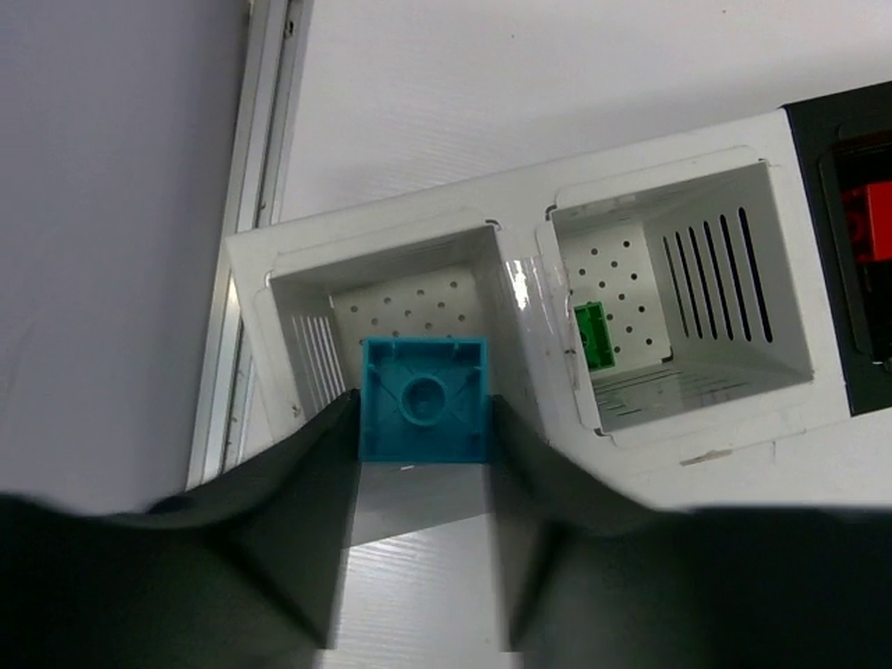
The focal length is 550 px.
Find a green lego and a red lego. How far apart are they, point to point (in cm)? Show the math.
Green lego: pixel (595, 335), depth: about 27.0 cm
Red lego: pixel (875, 220), depth: about 22.3 cm
Offset across the image: about 11.4 cm
Depth offset = 27.0 - 22.3 = 4.7 cm
Distance = sqrt(offset across the image^2 + depth offset^2) = sqrt(11.4^2 + 4.7^2) = 12.3 cm
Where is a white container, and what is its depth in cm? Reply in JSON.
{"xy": [390, 244], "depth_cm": 17.3}
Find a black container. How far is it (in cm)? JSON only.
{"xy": [810, 179], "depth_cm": 17.8}
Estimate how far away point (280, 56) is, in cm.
32.1
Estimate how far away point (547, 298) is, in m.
0.18
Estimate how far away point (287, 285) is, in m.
0.19
